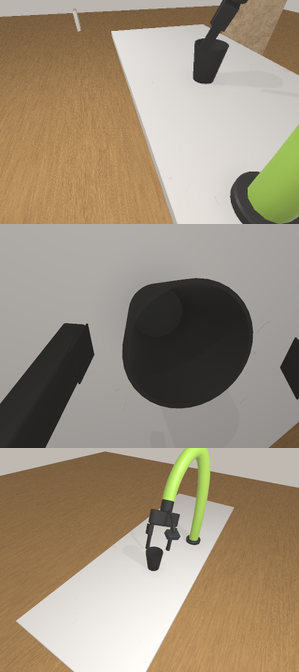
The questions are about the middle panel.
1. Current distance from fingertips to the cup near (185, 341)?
10.1 centimetres.
